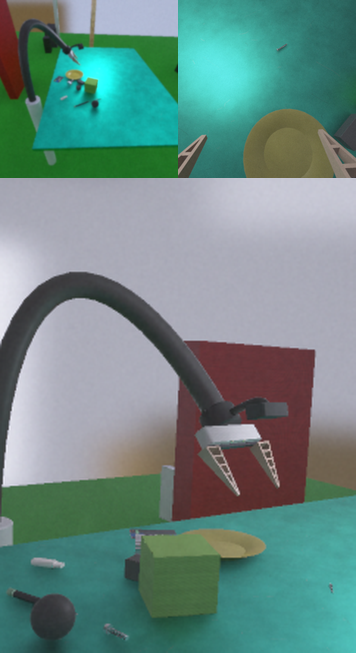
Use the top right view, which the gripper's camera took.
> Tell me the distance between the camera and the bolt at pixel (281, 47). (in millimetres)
About 259 millimeters.
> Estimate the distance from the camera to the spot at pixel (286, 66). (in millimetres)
About 252 millimeters from the camera.
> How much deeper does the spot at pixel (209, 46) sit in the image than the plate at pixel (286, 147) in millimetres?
My estimate is 60 millimeters.
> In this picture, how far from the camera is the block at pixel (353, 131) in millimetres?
That's 195 millimeters.
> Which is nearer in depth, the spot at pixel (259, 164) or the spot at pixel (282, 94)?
I'd say the spot at pixel (259, 164).
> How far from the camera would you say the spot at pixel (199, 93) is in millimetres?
Roughly 244 millimeters from the viewpoint.
